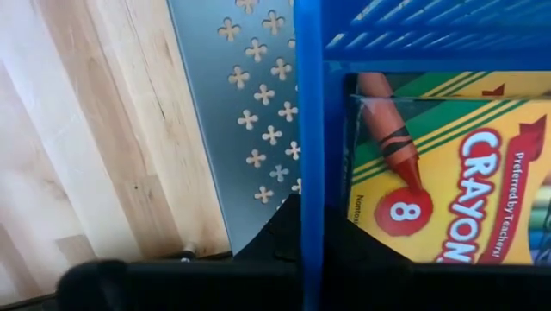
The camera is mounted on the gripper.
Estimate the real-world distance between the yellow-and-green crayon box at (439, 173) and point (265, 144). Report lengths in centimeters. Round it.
It comes to 7 cm.
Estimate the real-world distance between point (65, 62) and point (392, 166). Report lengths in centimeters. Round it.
It comes to 26 cm.
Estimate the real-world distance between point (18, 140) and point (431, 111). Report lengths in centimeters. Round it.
It comes to 32 cm.
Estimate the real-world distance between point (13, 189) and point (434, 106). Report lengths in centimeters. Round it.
It comes to 34 cm.
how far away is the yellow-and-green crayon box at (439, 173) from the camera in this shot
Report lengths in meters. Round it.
0.12 m, roughly.
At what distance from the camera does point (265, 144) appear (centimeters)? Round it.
Maybe 11 cm.
